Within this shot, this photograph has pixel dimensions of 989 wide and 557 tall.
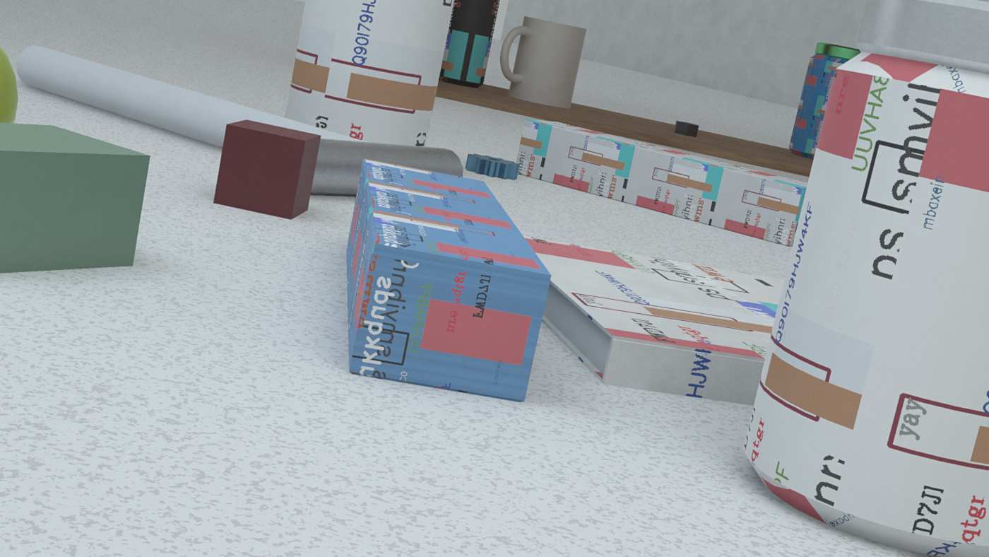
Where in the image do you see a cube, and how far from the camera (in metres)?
(266, 169), 0.595 metres

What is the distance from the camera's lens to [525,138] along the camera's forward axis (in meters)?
0.947

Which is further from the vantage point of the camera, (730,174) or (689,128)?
(689,128)

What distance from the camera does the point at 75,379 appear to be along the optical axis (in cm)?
32.8

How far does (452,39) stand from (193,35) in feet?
1.073

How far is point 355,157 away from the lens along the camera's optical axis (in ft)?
2.235

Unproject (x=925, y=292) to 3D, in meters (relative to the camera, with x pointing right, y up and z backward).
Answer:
(0.094, -0.003, -0.315)

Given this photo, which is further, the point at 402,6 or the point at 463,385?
the point at 402,6

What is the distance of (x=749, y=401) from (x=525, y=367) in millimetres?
89

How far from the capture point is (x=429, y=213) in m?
0.440

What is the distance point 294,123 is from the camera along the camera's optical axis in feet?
2.416

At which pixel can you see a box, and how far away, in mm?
(662,180), 899 mm

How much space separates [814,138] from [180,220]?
4.110 feet

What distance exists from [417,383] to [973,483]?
0.468ft

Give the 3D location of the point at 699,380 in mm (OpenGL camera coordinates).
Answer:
(62, -31, -432)

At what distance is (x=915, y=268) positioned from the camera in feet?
1.035

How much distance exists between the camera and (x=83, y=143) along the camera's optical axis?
0.443 metres

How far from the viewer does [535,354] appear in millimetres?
446

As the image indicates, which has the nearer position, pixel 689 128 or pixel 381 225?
pixel 381 225
